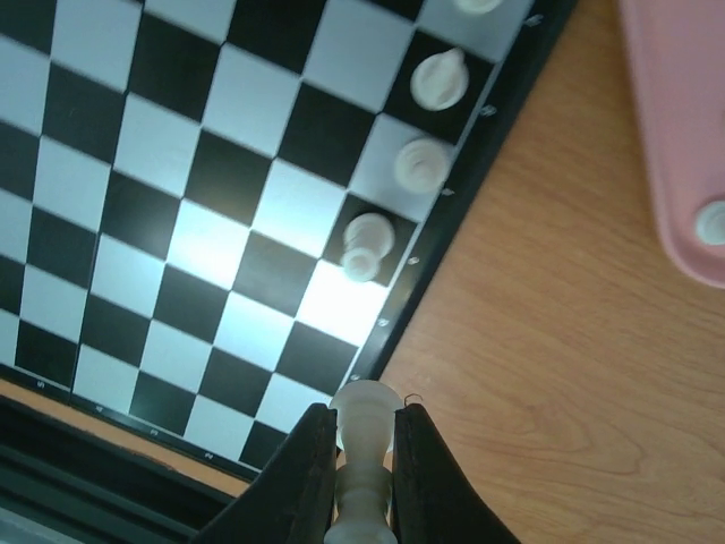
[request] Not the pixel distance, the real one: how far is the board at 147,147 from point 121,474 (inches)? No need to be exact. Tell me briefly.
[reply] Roughly 9 inches in a straight line.
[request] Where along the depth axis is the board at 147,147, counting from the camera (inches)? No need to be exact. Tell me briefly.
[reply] 7 inches from the camera.
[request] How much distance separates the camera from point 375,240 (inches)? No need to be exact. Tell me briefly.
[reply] Depth: 7 inches.
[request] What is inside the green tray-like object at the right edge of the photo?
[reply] The object is pink, not green; a white item is in it
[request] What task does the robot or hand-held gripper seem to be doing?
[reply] Placing or picking up white chess pieces
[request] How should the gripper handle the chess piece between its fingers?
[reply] Hold it gently and keep it upright
